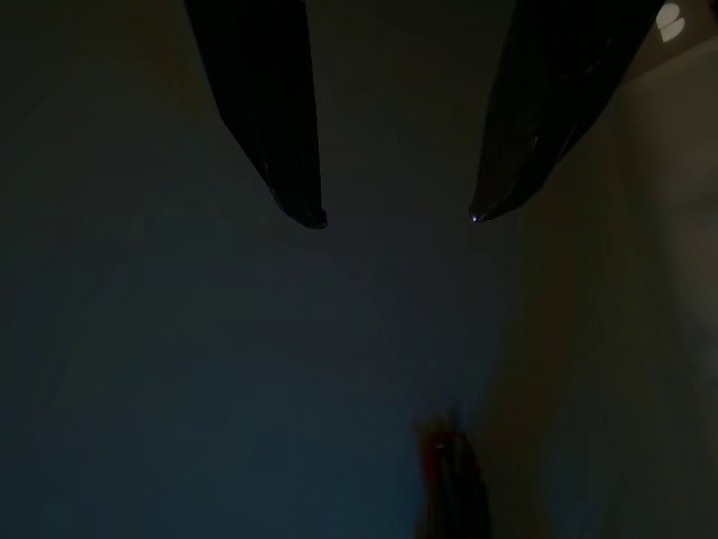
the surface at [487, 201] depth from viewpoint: 10.2 centimetres
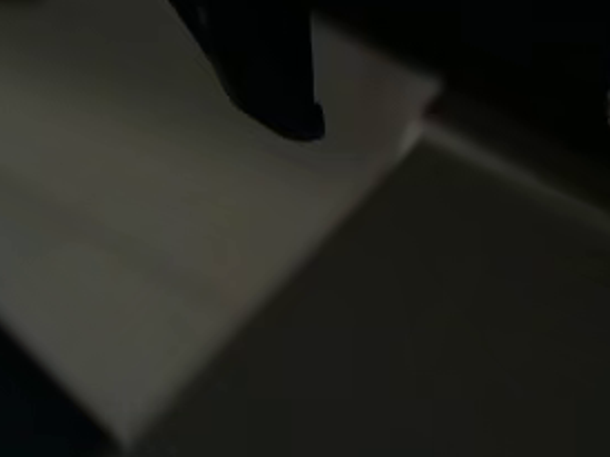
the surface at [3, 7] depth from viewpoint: 85.4 centimetres
